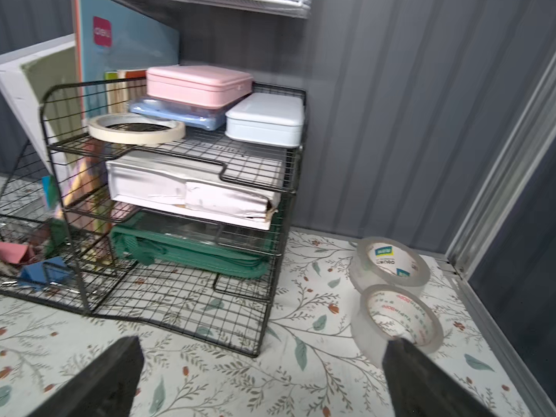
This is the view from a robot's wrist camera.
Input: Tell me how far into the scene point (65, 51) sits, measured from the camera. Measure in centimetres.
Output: 27.2 centimetres
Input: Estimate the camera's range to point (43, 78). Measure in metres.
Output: 0.252 metres
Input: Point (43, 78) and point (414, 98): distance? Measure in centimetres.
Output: 50.3 centimetres
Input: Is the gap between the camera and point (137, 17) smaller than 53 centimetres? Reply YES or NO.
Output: YES
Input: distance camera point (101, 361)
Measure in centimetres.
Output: 7.7 centimetres
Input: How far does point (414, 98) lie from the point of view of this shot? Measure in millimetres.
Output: 437 millimetres
